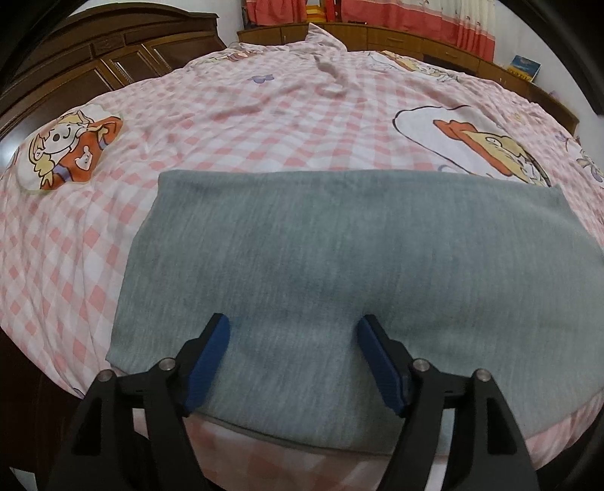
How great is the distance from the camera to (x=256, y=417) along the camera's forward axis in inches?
3.63

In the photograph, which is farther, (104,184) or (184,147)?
(184,147)

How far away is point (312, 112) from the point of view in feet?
0.908

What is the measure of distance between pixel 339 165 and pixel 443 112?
0.969 feet

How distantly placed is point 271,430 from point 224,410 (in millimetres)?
25

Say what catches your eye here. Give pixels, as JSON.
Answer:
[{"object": "dark wooden wardrobe", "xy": [76, 64]}]

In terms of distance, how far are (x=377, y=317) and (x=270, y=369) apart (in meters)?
0.057

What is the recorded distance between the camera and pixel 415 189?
4.96 inches

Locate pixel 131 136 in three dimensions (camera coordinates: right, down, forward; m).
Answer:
(-0.241, -0.182, 0.248)

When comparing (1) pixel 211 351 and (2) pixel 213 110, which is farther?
(2) pixel 213 110

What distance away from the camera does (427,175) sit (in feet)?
0.417

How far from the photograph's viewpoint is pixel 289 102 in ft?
0.967

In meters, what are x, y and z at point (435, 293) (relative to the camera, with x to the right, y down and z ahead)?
(0.073, 0.018, 0.101)

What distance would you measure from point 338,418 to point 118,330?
0.451 feet

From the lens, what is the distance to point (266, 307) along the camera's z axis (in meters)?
0.111

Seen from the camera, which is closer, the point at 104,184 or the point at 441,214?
the point at 441,214

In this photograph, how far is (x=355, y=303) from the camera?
0.108m

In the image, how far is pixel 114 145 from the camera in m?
0.235
